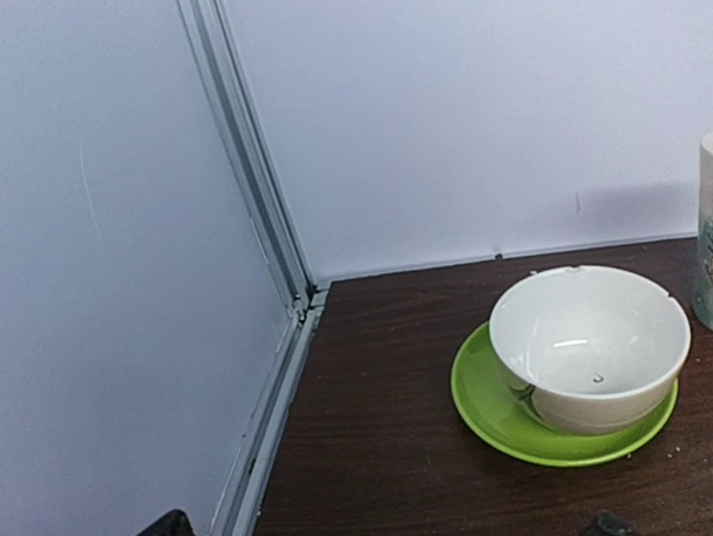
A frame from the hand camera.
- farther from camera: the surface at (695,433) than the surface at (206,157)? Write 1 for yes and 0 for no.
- 0
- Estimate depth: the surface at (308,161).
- Measured from the camera, the surface at (308,161) is 0.467 m away.
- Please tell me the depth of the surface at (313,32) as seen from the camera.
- In this image, the depth of the surface at (313,32) is roughly 0.401 m.
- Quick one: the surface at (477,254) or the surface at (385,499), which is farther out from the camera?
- Of the surface at (385,499) and the surface at (477,254), the one sitting further away is the surface at (477,254).
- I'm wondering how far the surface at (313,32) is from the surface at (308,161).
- The actual distance between the surface at (308,161) and the surface at (313,32) is close to 0.132 m.
